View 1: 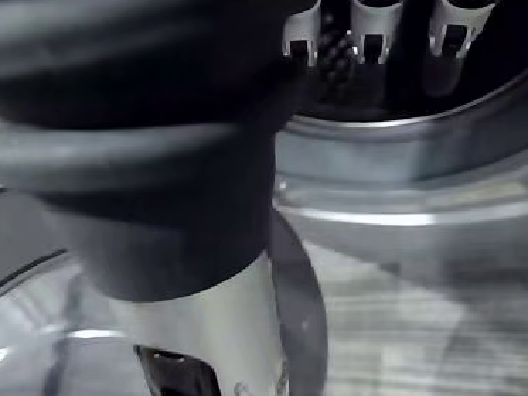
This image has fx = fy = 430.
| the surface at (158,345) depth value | 8.6 centimeters |
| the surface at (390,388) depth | 66.9 centimeters |
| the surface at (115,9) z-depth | 5.2 centimeters |
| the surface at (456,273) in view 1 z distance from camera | 64.1 centimeters |
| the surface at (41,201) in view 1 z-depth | 7.0 centimeters |
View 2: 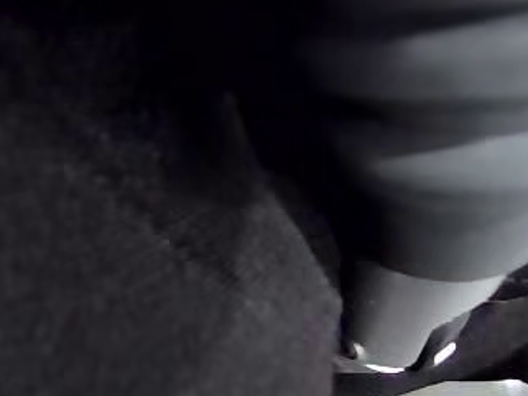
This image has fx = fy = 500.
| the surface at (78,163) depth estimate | 6.7 centimeters |
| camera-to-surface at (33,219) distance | 6.4 centimeters |
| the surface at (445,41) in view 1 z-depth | 12.7 centimeters |
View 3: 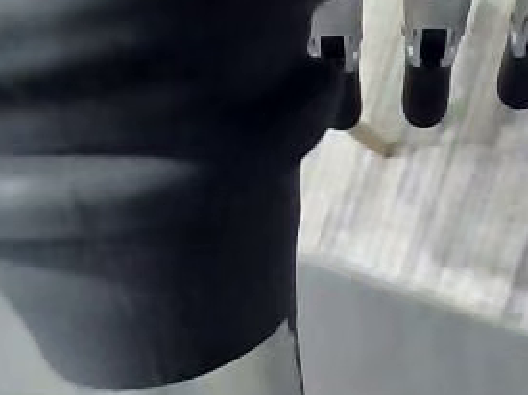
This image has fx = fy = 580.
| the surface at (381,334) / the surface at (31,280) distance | 13.3 centimeters |
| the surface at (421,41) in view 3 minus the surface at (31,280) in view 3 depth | 9.5 centimeters |
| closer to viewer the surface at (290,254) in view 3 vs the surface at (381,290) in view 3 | The surface at (290,254) in view 3 |
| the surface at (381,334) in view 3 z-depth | 17.4 centimeters |
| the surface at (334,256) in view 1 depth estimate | 83.0 centimeters |
